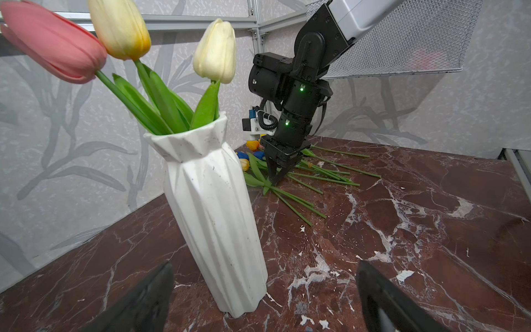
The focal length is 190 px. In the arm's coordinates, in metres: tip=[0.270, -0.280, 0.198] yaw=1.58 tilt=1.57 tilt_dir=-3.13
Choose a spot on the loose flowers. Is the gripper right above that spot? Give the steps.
Loose flowers: pixel (321, 175)
Spot straight below the gripper: below the picture
Gap right in the picture ≈ 0.128 m
Gap up in the picture ≈ 0.364 m
Picture right, in the arm's axes = (cos(yaw), sin(yaw)) = (cos(1.58), sin(1.58)) = (-0.009, 1.000)
Picture up, in the arm's axes = (-sin(yaw), cos(yaw)) = (-1.000, -0.009)
Move = gap right · picture right + gap up · picture up = 0.128 · (-0.009, 1.000) + 0.364 · (-1.000, -0.009) = (-0.365, 0.125) m
New position = tip + move = (0.270, -0.280) + (-0.365, 0.125) = (-0.095, -0.155) m
Length of the move = √((-0.365)² + 0.125²) = 0.386 m
Lined up (within 0.02 m)? 0.386 ≥ 0.02, so no
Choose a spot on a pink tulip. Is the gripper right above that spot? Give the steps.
Pink tulip: pixel (54, 45)
Spot straight below the gripper: below the picture
Gap right in the picture ≈ -0.104 m
Gap up in the picture ≈ 0.067 m
Picture right, in the arm's axes = (cos(yaw), sin(yaw)) = (cos(1.58), sin(1.58)) = (-0.009, 1.000)
Picture up, in the arm's axes = (-sin(yaw), cos(yaw)) = (-1.000, -0.009)
Move = gap right · picture right + gap up · picture up = -0.104 · (-0.009, 1.000) + 0.067 · (-1.000, -0.009) = (-0.066, -0.105) m
New position = tip + move = (0.270, -0.280) + (-0.066, -0.105) = (0.204, -0.385) m
Length of the move = √((-0.066)² + (-0.105)²) = 0.124 m
Lined up (within 0.02 m)? 0.124 ≥ 0.02, so no
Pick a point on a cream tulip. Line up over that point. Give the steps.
Cream tulip: pixel (215, 49)
Spot straight below the gripper: below the picture
Gap right in the picture ≈ -0.019 m
Gap up in the picture ≈ 0.098 m
Picture right, in the arm's axes = (cos(yaw), sin(yaw)) = (cos(1.58), sin(1.58)) = (-0.009, 1.000)
Picture up, in the arm's axes = (-sin(yaw), cos(yaw)) = (-1.000, -0.009)
Move = gap right · picture right + gap up · picture up = -0.019 · (-0.009, 1.000) + 0.098 · (-1.000, -0.009) = (-0.098, -0.020) m
New position = tip + move = (0.270, -0.280) + (-0.098, -0.020) = (0.172, -0.300) m
Length of the move = √((-0.098)² + (-0.020)²) = 0.100 m
Already lined up (within 0.02 m)? 0.100 ≥ 0.02, so no
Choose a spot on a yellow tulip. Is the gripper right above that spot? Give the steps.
Yellow tulip: pixel (120, 29)
Spot straight below the gripper: below the picture
Gap right in the picture ≈ -0.079 m
Gap up in the picture ≈ 0.093 m
Picture right, in the arm's axes = (cos(yaw), sin(yaw)) = (cos(1.58), sin(1.58)) = (-0.009, 1.000)
Picture up, in the arm's axes = (-sin(yaw), cos(yaw)) = (-1.000, -0.009)
Move = gap right · picture right + gap up · picture up = -0.079 · (-0.009, 1.000) + 0.093 · (-1.000, -0.009) = (-0.092, -0.080) m
New position = tip + move = (0.270, -0.280) + (-0.092, -0.080) = (0.178, -0.360) m
Length of the move = √((-0.092)² + (-0.080)²) = 0.122 m
Lined up (within 0.02 m)? 0.122 ≥ 0.02, so no
